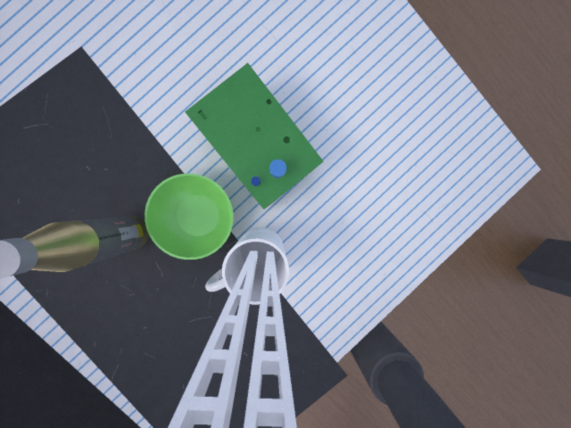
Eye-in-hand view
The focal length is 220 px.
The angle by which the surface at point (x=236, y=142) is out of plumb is 90°.
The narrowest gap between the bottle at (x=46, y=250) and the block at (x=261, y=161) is 0.16 m.
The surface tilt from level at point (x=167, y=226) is 48°.
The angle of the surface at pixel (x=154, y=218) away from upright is 26°.
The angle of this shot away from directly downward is 4°.
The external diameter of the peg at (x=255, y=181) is 0.01 m.
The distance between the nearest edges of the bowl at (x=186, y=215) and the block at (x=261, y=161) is 0.03 m.
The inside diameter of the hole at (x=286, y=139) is 0.01 m.
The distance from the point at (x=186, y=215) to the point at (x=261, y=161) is 0.15 m.
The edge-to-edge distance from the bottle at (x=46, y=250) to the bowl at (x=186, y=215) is 0.02 m.
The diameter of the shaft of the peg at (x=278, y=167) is 0.02 m.
